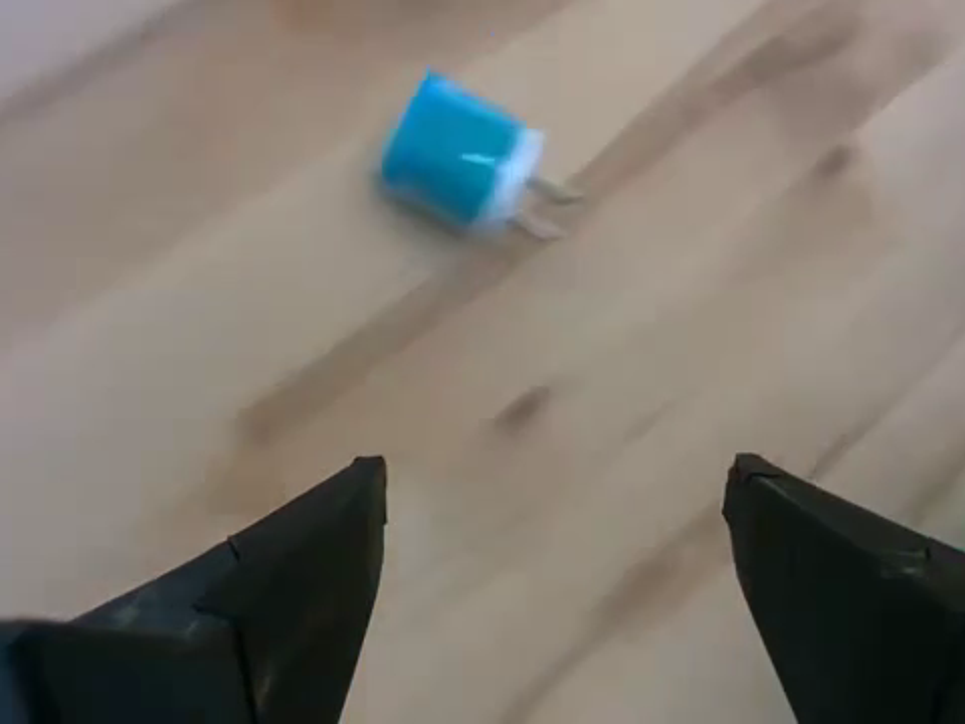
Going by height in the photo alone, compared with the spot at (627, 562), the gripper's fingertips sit higher.
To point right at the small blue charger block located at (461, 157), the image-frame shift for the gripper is up.
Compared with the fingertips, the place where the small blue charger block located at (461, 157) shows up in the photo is higher.
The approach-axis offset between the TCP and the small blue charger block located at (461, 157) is 68 mm.
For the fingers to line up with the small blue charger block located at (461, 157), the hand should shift 20 mm left.
